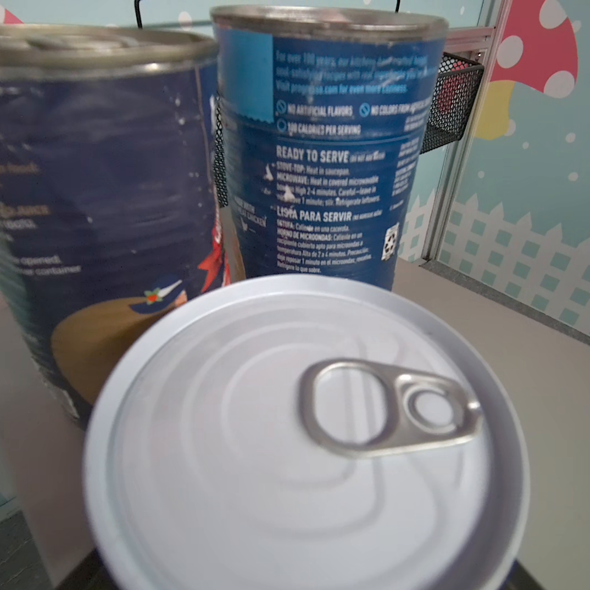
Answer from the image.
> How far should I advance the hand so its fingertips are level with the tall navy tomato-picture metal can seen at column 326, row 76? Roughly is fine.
7 centimeters.
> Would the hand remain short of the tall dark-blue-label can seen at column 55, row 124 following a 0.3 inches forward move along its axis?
Yep.
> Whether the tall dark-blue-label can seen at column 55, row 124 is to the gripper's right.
Nope.
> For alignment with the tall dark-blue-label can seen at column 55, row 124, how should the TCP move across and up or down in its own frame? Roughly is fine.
5 centimeters to the left, 9 centimeters up.
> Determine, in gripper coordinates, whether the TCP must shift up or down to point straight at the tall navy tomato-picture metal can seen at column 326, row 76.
Up.
